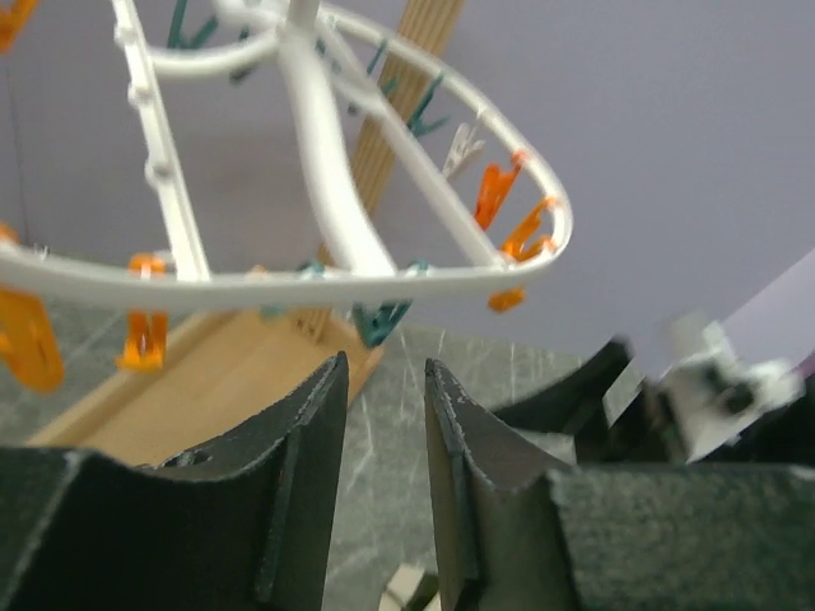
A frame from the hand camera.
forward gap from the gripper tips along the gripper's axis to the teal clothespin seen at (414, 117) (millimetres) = 380
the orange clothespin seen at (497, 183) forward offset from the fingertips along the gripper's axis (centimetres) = 27.2
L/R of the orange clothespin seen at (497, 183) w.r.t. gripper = right
